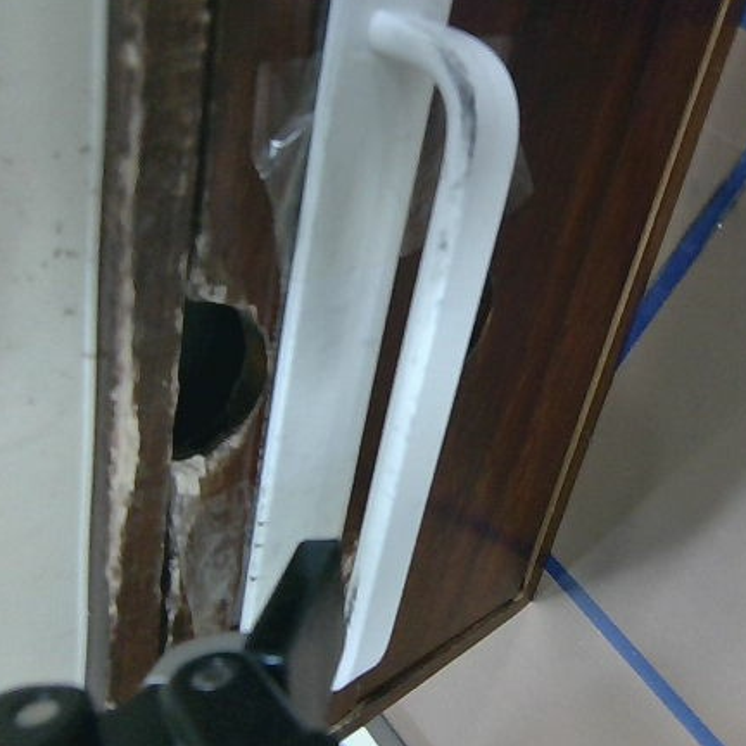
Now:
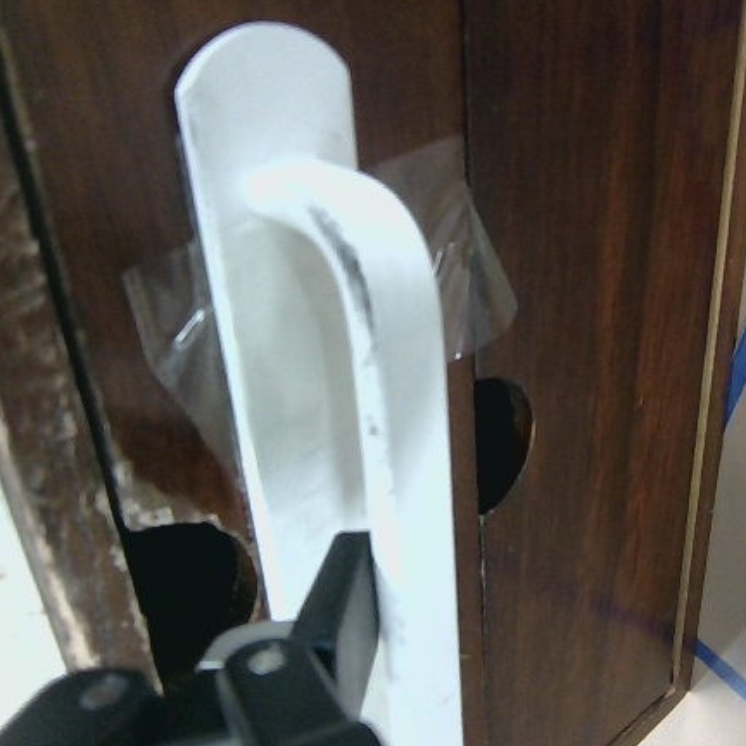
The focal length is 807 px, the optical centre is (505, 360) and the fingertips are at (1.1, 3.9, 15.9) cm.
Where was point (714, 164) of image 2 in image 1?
[668, 131]
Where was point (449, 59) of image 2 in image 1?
out of view
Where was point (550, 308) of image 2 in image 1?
[529, 214]
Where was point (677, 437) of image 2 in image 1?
[583, 363]
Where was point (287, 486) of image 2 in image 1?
[322, 295]
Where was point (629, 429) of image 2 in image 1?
[554, 342]
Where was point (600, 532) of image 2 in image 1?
[508, 429]
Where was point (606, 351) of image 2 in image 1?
[556, 268]
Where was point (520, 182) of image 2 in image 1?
[539, 96]
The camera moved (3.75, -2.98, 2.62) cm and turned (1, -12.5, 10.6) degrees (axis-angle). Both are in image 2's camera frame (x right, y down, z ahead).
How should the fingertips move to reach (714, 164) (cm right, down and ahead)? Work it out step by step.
Same point in image 1: (668, 131)
Lens distortion: small
With the camera's turn undone = (668, 131) rotated by (-1, 12.5, -10.6) degrees = (812, 87)
Parallax in x = 812 − 714 = 98 px
Pixels from centre = 812 − 505 = 307 px
Depth = (focal length × move right − pixels from centre × move ahead) ÷ parallax = (807 × 3.75 − 307 × 2.62) ÷ 98 = (3026.25 − 804.34) ÷ 98 = 2221.91 ÷ 98 = 22.7 cm
Right of the camera = (x − centre x) × depth ÷ focal length = (714 − 505) × 22.7 ÷ 807 = 5.9 cm
Down from the camera = (y − centre y) × depth ÷ focal length = (164 − 360) × 22.7 ÷ 807 = -5.5 cm
Offset = (right, down, depth) − fingertips = (5.9, -5.5, 22.7) − (1.1, 3.9, 15.9) = (4.8, -9.4, 6.8) cm
Would closing now pinch that exact spot? no
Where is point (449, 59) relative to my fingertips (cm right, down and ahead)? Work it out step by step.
Same point in image 1: out of view, so can't triangulate
Estimated depth ≈ 15.1 cm
Right of the camera = (x − centre x) × depth ÷ focal length = (449 − 505) × 15.1 ÷ 807 = -1.0 cm
Down from the camera = (y − centre y) × depth ÷ focal length = (59 − 360) × 15.1 ÷ 807 = -5.6 cm
Offset = (right, down, depth) − fingertips = (-1.0, -5.6, 15.1) − (1.1, 3.9, 15.9) = (-2.1, -9.5, -0.8) cm
Would closing now pinch that exact spot? no
